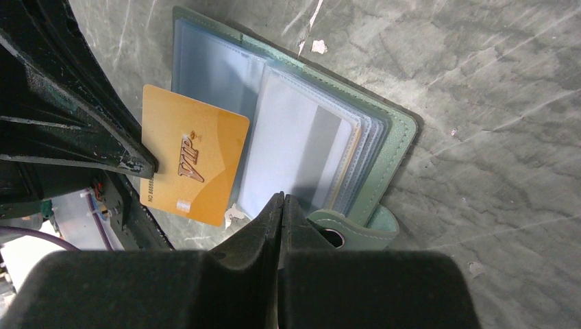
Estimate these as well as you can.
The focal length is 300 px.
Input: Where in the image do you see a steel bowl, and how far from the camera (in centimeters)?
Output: No steel bowl in this image
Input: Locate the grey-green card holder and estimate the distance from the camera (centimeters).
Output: (401, 137), 12 cm
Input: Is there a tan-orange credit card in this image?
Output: Yes
